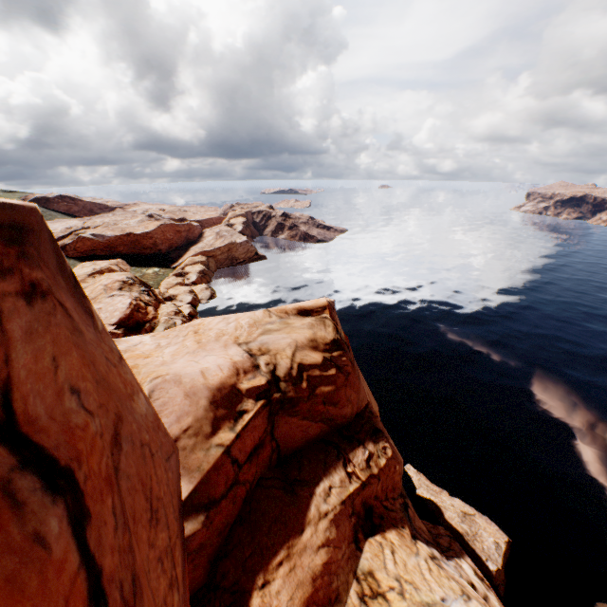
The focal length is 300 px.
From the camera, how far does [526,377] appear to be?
143 ft

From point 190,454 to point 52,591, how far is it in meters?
10.00

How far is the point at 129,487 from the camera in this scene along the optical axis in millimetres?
3949

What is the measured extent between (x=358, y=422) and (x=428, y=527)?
844cm

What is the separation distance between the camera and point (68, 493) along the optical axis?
2291mm

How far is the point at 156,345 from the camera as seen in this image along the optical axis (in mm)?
16094

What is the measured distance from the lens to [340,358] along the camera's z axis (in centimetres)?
1733

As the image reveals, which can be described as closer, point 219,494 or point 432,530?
point 219,494

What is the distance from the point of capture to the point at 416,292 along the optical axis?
234 ft

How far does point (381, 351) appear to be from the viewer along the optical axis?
49.6 m

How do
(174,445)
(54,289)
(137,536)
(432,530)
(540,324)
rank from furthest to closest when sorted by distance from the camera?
1. (540,324)
2. (432,530)
3. (174,445)
4. (137,536)
5. (54,289)

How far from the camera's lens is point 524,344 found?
5119 cm

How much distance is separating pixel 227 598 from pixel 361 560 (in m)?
5.65

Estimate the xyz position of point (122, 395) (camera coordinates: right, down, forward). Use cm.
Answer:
(-285, 145, 479)

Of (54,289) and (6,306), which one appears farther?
(54,289)

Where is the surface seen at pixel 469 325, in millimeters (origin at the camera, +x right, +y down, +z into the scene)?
(31134, 4193, 57094)

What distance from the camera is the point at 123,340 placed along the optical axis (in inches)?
650

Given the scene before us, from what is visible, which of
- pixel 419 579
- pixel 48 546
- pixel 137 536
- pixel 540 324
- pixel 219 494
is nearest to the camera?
pixel 48 546

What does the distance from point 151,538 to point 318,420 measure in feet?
38.4

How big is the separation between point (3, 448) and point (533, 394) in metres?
51.6

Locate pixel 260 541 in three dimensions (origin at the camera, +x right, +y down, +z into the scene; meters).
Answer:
(-1.53, 8.42, 10.75)

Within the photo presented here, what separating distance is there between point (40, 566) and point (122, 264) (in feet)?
277

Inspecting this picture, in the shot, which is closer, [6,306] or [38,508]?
[38,508]
